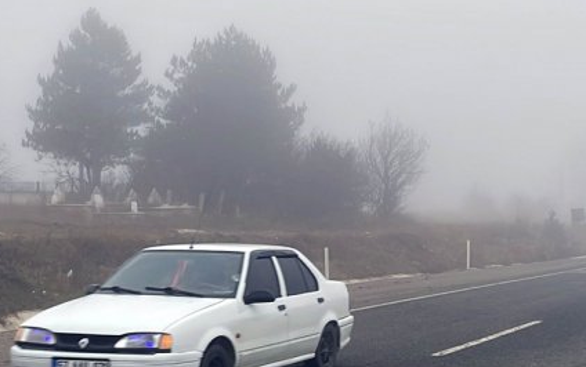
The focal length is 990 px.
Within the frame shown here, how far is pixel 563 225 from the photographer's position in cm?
6270

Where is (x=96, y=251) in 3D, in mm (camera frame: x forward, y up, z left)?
(25393, -1737, 4993)

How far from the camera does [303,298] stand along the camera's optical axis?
1115 cm

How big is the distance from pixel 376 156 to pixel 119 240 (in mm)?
38733

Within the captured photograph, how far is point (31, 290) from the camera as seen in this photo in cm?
2083

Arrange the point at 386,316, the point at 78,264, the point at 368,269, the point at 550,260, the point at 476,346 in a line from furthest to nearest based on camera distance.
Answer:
the point at 550,260 → the point at 368,269 → the point at 78,264 → the point at 386,316 → the point at 476,346

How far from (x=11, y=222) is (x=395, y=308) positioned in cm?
1845

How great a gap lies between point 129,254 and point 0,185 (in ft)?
155

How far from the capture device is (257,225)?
163ft

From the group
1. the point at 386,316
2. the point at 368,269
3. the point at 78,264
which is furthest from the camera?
the point at 368,269

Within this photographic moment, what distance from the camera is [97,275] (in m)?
23.9

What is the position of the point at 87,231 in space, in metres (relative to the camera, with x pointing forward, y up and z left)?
(30.31, -1.45, 6.21)

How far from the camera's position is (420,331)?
54.0ft

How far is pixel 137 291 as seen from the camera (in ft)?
33.0

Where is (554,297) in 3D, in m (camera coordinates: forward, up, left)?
(24.01, -2.78, -6.38)

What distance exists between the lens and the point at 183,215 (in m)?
50.0

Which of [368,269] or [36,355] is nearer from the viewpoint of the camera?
[36,355]

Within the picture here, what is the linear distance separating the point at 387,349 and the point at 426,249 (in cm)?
3017

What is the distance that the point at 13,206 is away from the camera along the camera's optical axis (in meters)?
47.6

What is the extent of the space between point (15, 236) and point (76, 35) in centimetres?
3625

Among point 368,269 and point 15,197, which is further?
point 15,197

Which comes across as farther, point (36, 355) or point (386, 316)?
point (386, 316)

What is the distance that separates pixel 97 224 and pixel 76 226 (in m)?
5.08
